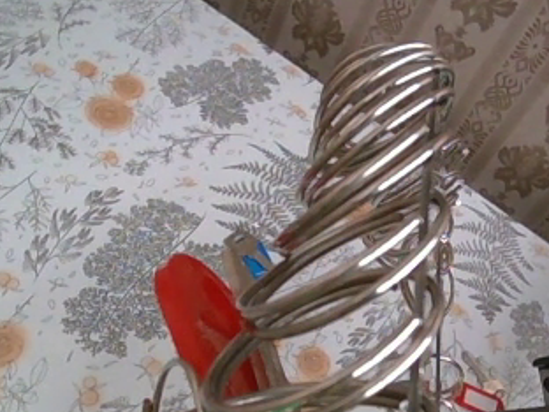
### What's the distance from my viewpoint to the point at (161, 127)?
Maybe 645 millimeters.

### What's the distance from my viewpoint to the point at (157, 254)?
Maybe 553 millimeters.

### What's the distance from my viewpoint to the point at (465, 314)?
Maybe 612 millimeters.

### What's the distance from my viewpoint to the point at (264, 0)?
Maybe 817 millimeters.

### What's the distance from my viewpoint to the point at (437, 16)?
Maybe 713 millimeters.

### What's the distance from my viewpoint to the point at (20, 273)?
Maybe 507 millimeters.

